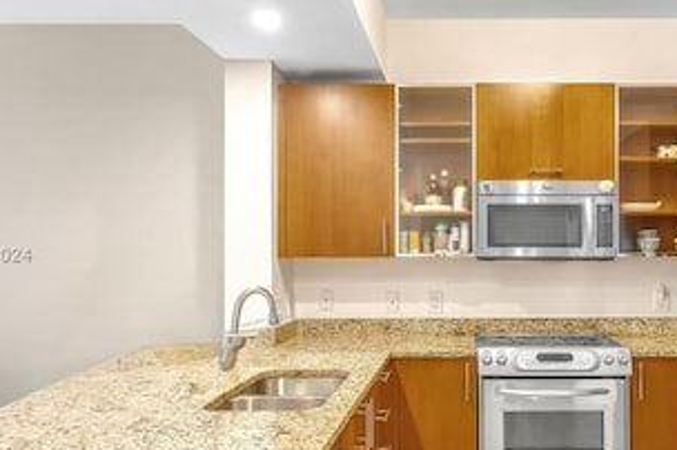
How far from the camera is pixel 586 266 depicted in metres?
3.43

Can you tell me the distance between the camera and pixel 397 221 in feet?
11.1

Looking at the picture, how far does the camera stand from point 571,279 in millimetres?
3444

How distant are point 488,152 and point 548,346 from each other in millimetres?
1073

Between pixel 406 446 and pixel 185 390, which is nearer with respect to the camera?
pixel 185 390

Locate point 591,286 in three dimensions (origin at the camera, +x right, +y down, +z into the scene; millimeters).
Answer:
(1500, 362, 3411)

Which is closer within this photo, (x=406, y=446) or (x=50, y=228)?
(x=406, y=446)

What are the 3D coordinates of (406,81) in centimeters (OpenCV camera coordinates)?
(43, -84, 367)

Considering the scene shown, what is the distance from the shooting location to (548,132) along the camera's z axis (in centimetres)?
318

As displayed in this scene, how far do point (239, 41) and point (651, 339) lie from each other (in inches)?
104

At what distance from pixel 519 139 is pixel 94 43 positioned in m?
2.60

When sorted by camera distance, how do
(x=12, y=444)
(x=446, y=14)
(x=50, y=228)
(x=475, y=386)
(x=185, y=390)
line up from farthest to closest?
(x=50, y=228), (x=446, y=14), (x=475, y=386), (x=185, y=390), (x=12, y=444)

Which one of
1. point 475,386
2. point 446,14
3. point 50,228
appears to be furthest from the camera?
point 50,228

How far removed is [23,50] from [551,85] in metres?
3.11

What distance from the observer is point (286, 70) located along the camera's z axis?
11.6ft

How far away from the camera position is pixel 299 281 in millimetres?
3791

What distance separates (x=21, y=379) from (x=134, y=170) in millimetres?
1420

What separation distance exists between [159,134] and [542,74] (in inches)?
90.7

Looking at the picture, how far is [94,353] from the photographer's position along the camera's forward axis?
158 inches

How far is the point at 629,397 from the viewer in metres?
2.78

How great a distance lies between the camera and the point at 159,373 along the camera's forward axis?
2.64 metres

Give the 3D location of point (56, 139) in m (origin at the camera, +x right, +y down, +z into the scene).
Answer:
(-1.60, -0.49, 4.10)

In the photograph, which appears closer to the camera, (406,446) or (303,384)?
(303,384)
